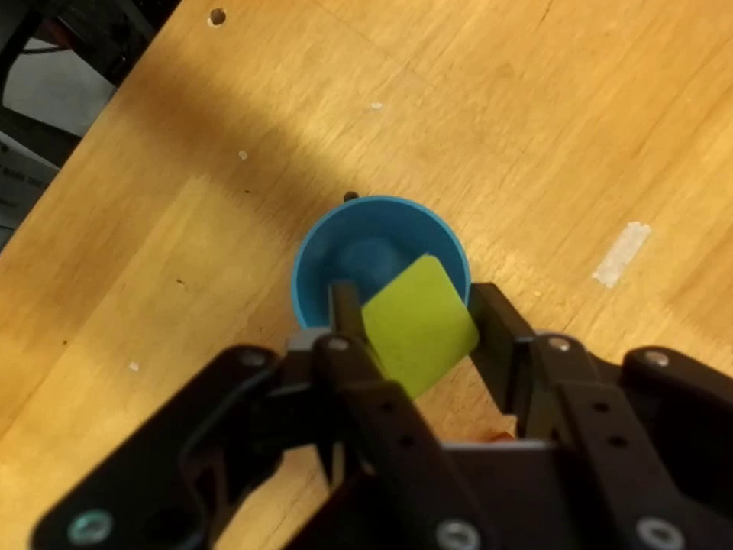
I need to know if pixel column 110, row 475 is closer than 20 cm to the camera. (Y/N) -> Y
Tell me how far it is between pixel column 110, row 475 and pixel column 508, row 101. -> 29.9 cm
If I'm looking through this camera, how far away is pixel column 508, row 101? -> 32.5 cm
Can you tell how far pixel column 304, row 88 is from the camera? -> 32.3 cm
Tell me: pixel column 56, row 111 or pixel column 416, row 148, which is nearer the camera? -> Pixel column 416, row 148
